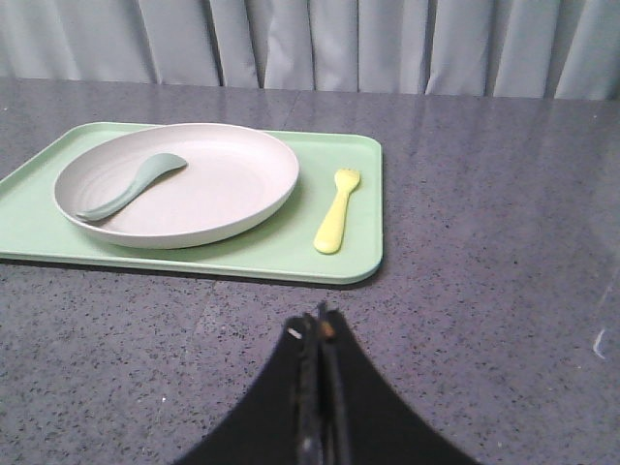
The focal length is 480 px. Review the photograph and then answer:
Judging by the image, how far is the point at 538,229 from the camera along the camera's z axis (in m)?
0.433

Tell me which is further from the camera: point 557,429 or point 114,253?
point 114,253

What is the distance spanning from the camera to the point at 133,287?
370mm

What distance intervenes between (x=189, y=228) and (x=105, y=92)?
438 millimetres

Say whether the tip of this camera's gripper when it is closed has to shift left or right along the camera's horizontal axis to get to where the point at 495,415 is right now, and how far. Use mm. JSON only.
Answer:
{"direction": "right", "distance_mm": 105}

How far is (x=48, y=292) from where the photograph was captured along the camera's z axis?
1.201ft

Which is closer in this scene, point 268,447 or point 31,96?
point 268,447

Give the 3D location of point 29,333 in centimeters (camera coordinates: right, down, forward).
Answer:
(-19.1, 7.7, 33.2)

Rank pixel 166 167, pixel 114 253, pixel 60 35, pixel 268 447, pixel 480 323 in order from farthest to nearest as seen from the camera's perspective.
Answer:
pixel 60 35 → pixel 166 167 → pixel 114 253 → pixel 480 323 → pixel 268 447

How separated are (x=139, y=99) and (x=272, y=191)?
0.369 meters

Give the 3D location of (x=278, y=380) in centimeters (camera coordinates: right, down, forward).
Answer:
(-0.5, 2.8, 8.3)

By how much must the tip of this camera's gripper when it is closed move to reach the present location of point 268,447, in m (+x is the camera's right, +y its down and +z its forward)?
(-0.008, -0.002, -0.052)

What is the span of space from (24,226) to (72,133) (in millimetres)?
190

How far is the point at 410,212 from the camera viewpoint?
0.454m

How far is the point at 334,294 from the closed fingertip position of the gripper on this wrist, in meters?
0.248

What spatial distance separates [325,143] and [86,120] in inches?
13.16

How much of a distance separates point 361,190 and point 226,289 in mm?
186

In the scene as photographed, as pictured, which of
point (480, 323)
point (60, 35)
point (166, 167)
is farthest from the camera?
point (60, 35)

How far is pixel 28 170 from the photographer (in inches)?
20.06

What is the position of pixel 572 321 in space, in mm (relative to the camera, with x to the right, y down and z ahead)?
(186, 70, 338)

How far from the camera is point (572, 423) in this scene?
0.272m

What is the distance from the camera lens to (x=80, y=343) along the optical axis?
0.324m

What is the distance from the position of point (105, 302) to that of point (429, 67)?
59.8 centimetres

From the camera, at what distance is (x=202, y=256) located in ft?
1.299

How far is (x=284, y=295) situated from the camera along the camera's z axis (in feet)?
1.185

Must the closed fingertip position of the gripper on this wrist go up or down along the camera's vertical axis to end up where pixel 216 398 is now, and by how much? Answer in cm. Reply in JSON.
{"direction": "down", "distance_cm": 7.4}

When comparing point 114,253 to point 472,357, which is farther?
point 114,253
